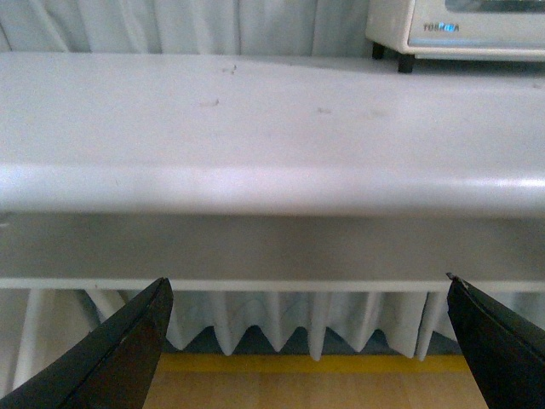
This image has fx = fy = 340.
Estimate the distance that separates the Toshiba lettering located at (446, 27) and the spot at (91, 393). I need it in centimeters.

47.5

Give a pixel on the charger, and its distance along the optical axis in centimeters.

no charger visible

